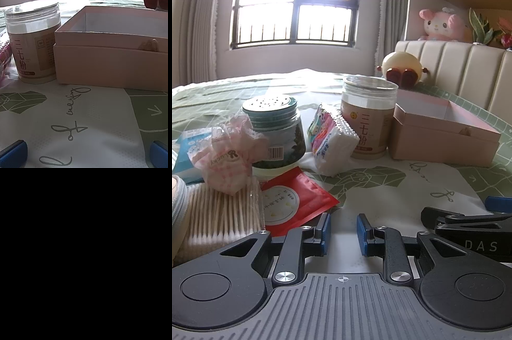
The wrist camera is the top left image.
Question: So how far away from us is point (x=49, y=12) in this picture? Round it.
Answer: 21 centimetres

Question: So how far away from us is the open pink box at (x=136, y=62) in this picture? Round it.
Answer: 20 centimetres

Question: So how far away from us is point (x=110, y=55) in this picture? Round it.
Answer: 21 centimetres

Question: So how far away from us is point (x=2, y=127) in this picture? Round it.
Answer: 17 centimetres

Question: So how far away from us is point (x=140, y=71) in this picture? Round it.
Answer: 21 centimetres

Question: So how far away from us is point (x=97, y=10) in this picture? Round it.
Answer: 35 centimetres

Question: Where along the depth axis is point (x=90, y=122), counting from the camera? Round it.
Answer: 17 centimetres

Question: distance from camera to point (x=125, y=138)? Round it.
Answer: 15 centimetres

